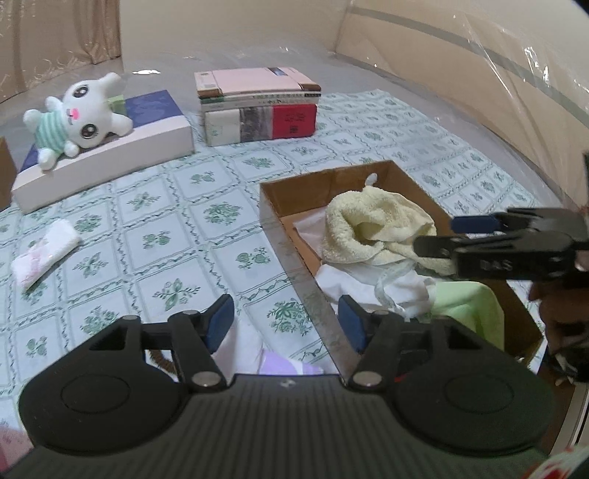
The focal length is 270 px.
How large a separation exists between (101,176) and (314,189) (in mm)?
356

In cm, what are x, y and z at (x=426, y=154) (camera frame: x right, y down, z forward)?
(33.6, -19.1, 58.4)

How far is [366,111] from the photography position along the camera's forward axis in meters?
0.714

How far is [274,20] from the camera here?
1107 millimetres

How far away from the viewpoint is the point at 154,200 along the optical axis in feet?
1.227

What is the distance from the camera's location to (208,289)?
0.291 m

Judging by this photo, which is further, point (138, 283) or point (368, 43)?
point (368, 43)

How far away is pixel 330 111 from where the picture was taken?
0.665 m

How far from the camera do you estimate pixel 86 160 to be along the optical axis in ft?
1.153

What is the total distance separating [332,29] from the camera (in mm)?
1295

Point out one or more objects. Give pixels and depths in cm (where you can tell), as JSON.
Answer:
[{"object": "small white folded cloth", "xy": [44, 254]}, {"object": "flowered green-and-white bedspread", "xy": [155, 228], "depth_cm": 34.0}, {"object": "light green cloth", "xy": [468, 306], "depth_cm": 24.4}]

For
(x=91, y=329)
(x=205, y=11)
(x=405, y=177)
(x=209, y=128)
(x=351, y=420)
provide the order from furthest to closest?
(x=205, y=11) > (x=209, y=128) > (x=405, y=177) > (x=91, y=329) > (x=351, y=420)

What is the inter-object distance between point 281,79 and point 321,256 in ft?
1.290

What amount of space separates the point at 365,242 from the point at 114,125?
43.4cm

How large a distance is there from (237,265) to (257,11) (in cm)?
133.8

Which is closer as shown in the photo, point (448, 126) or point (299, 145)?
point (299, 145)

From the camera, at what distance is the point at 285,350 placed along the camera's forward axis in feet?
0.826

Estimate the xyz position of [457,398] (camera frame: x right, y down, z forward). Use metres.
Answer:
(0.040, 0.039, 0.047)
